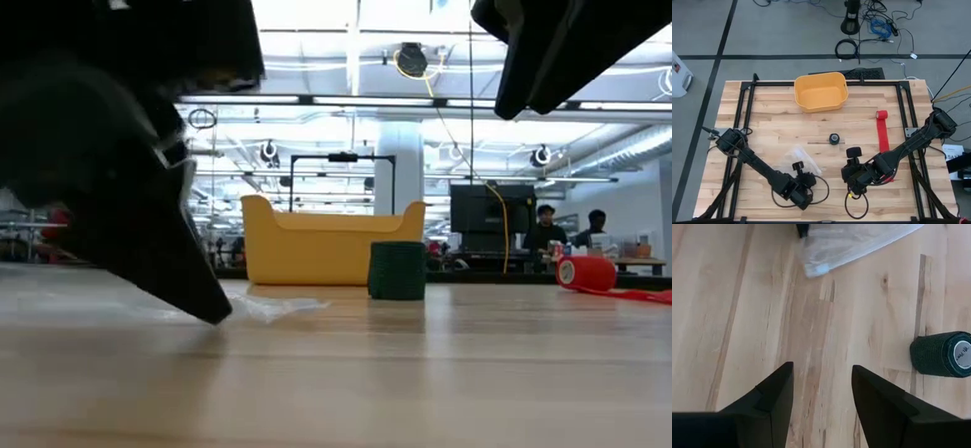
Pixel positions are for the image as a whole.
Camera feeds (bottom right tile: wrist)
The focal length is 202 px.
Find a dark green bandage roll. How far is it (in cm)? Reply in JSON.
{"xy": [945, 354], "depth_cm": 21.0}
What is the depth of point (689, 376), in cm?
19.6
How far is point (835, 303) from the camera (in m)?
0.24
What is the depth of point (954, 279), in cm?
28.8
